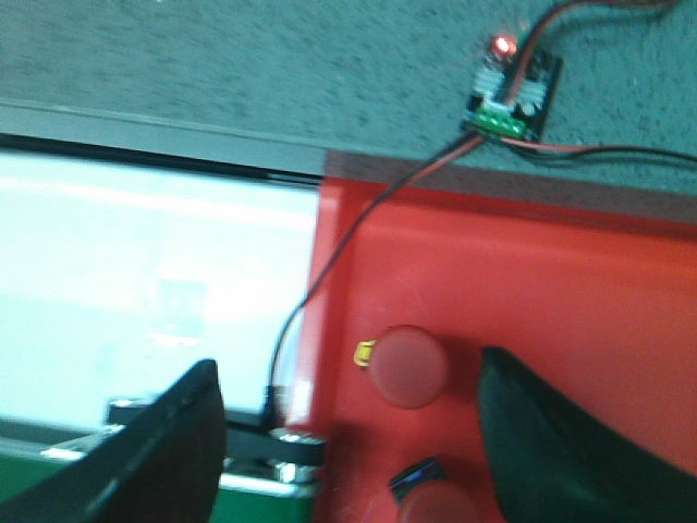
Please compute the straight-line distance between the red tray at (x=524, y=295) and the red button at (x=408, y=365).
about 11.4 centimeters
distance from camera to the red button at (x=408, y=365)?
about 24.3 centimeters
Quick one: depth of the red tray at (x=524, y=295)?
about 32.2 centimeters
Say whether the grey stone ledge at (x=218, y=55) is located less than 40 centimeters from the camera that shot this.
yes
